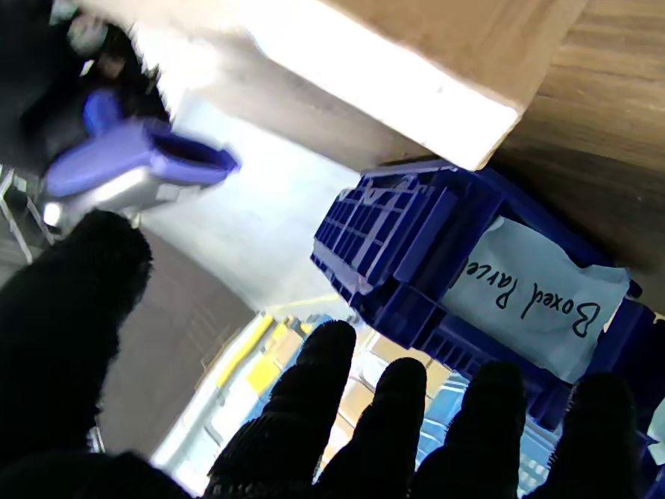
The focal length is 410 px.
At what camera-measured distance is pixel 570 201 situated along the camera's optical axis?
0.862 ft

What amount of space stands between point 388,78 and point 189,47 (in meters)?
0.493

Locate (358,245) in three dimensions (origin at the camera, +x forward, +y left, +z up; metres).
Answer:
(0.363, -0.024, 0.003)

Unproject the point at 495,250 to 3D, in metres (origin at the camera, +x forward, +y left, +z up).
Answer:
(0.293, -0.121, -0.001)

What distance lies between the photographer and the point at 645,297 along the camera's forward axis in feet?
1.111

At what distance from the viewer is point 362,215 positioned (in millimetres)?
396

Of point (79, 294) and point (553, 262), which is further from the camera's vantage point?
point (553, 262)

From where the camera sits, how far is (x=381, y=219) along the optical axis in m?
0.359

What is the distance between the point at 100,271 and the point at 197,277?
87.3 cm

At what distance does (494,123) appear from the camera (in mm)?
135

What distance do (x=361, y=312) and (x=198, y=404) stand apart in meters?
0.562

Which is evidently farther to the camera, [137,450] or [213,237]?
[213,237]

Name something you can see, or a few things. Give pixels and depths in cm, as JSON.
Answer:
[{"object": "scanner", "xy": [129, 162], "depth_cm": 17.2}, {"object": "box", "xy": [428, 42], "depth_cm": 12.4}]

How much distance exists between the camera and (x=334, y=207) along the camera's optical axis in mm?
521

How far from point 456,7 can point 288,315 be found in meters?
0.645

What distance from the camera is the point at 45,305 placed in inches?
2.65

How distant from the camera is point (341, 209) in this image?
1.600 ft

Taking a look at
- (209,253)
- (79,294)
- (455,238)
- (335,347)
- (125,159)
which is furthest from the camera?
(209,253)
